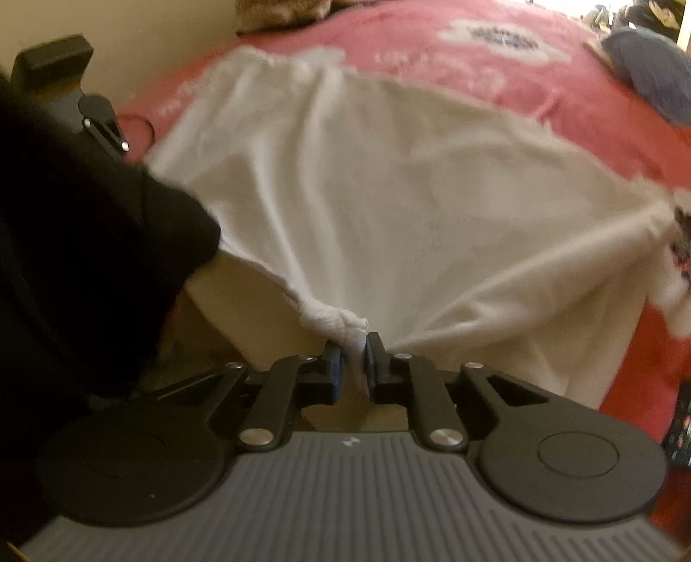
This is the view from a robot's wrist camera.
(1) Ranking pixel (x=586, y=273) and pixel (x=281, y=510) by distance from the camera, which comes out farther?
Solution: pixel (x=586, y=273)
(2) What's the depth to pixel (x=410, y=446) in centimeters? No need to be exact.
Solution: 6 centimeters
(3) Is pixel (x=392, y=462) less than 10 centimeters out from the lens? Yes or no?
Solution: yes
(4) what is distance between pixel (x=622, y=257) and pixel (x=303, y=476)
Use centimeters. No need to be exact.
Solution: 19 centimeters
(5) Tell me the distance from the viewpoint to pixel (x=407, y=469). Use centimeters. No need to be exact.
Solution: 5 centimeters
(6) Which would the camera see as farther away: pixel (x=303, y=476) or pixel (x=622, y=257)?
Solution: pixel (x=622, y=257)
